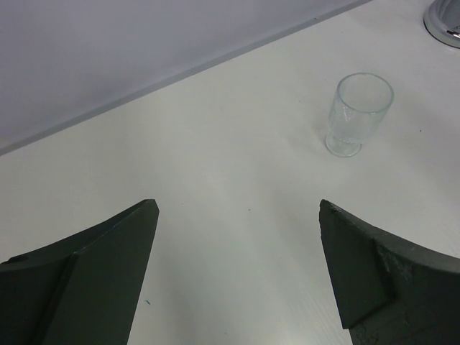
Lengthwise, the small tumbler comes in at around 12.4 centimeters.
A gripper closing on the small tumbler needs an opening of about 6.5 centimeters.
